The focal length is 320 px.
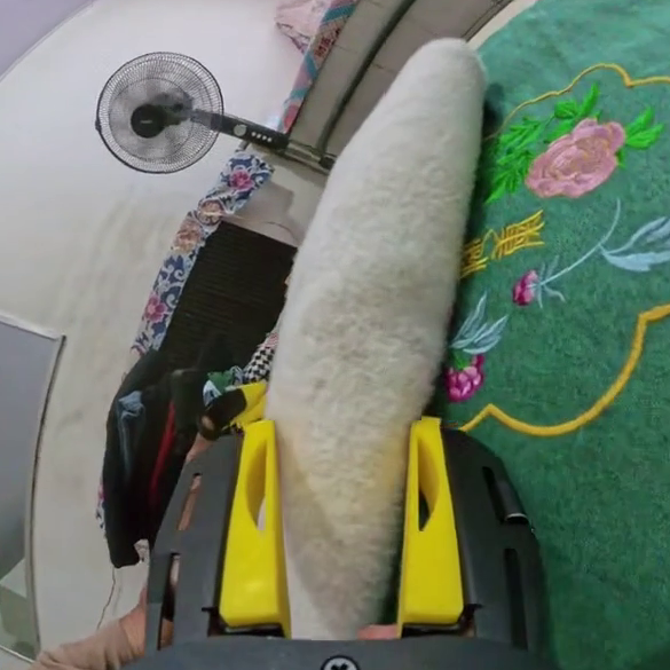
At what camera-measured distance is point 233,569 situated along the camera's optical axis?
0.057m

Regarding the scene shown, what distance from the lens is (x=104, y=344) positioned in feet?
4.244

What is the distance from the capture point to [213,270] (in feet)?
4.470

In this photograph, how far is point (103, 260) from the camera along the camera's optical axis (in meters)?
1.347

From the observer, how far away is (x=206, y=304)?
1.334 meters

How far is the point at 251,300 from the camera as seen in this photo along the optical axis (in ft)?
4.581

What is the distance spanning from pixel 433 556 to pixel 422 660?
28 mm

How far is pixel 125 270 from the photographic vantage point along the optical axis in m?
1.371

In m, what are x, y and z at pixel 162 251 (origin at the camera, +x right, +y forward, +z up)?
(-0.804, 1.424, 0.432)

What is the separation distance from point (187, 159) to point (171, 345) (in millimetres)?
763

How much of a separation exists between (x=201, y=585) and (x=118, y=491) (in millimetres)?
881

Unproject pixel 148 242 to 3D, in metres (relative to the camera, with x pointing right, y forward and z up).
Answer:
(-0.876, 1.413, 0.487)

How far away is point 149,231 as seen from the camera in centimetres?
141.9

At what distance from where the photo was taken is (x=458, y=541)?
0.061 m

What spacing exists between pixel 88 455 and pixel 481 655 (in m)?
1.680

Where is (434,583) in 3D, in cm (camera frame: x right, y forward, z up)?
(2.2, 5.2, -5.1)
